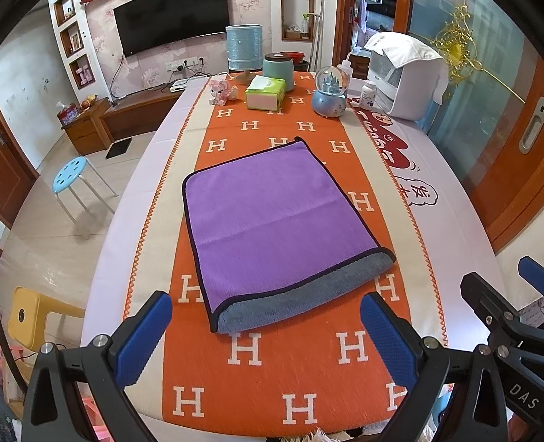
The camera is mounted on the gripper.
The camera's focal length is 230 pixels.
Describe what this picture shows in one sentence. Two black gripper arms reach over a long table where a purple and grey cloth lies flat, with containers at the far end and a TV on the wall behind.
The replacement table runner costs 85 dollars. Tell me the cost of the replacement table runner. 85 dollars
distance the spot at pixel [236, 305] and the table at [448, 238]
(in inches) 17.0
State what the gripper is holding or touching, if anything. Nothing
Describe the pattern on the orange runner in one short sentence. It has rows of small white motifs.
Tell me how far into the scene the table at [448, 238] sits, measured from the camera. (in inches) 14.3
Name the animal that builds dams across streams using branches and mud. The beaver
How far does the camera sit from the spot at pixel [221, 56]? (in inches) 67.4
